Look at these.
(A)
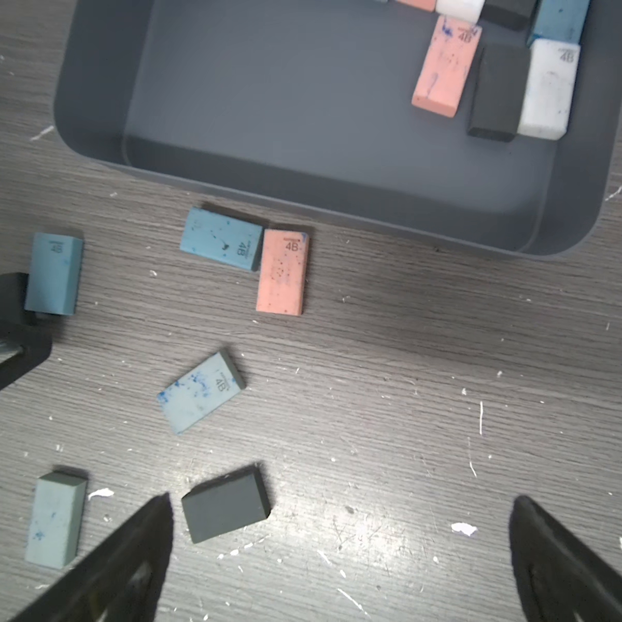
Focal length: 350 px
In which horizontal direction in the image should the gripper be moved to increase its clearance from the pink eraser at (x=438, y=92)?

Left

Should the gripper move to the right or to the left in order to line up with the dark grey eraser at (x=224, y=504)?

Left

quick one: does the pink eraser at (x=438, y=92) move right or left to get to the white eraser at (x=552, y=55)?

Right

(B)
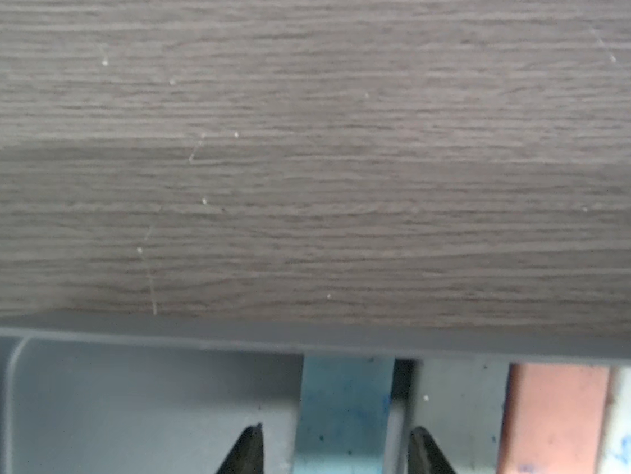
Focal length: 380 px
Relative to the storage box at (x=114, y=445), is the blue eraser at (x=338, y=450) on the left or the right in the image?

Right

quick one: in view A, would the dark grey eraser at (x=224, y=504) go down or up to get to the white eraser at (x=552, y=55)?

Up

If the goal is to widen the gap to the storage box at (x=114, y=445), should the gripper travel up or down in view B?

Up

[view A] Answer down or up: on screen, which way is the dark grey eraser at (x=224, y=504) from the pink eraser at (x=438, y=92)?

Down

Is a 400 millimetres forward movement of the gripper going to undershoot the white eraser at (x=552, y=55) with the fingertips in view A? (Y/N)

N

